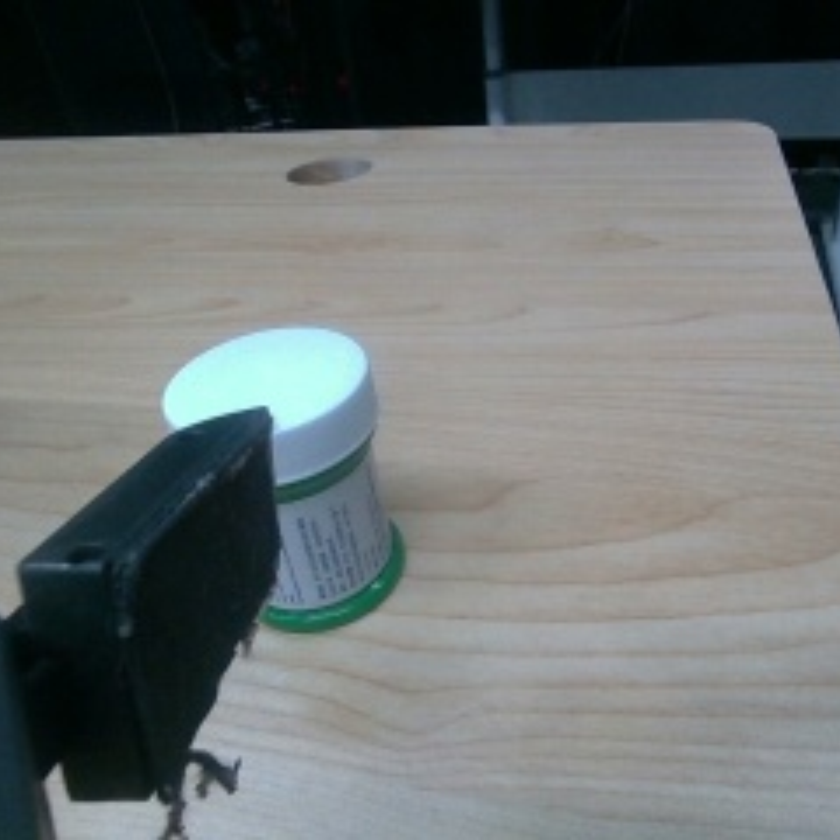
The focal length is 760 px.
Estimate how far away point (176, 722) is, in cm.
7.0
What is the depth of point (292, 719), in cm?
14.9
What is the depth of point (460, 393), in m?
0.239
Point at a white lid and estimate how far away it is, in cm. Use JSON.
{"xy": [292, 369], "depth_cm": 15.4}
